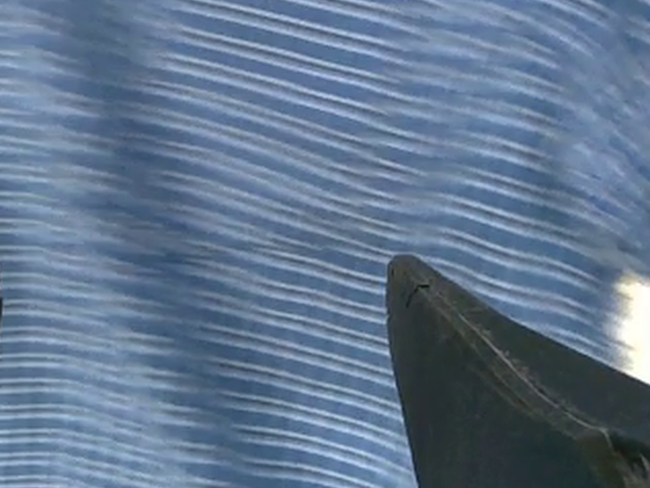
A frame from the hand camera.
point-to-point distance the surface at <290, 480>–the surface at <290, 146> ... 0.105 metres
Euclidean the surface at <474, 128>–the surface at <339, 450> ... 0.105 metres
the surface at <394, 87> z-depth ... 0.219 metres
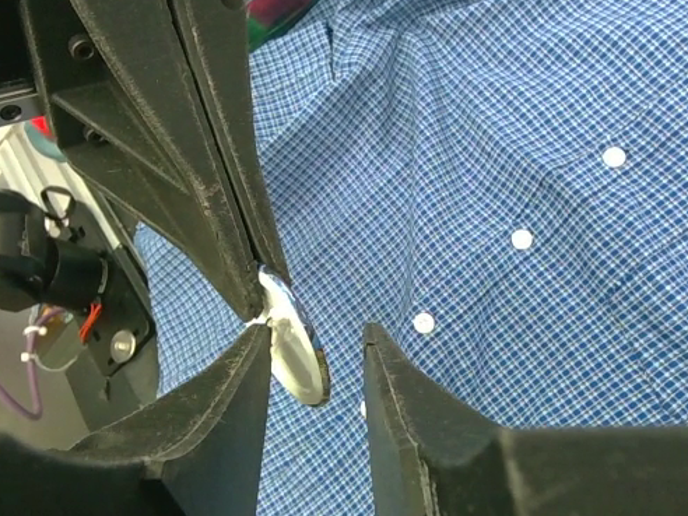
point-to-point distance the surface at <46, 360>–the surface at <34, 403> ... 0.044 metres
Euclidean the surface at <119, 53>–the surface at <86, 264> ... 0.439 metres
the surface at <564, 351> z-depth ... 0.341 metres
